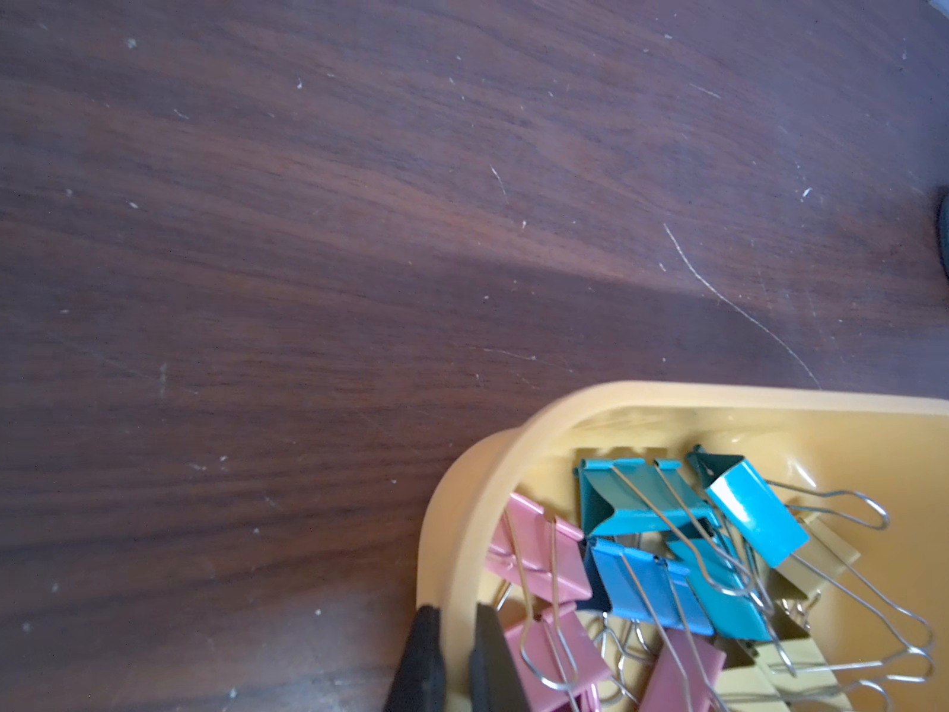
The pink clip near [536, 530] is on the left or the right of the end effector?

Right.

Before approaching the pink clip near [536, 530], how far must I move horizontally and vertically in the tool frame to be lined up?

Right by 31 millimetres, then down by 22 millimetres.

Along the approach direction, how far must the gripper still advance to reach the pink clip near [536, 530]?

46 millimetres.

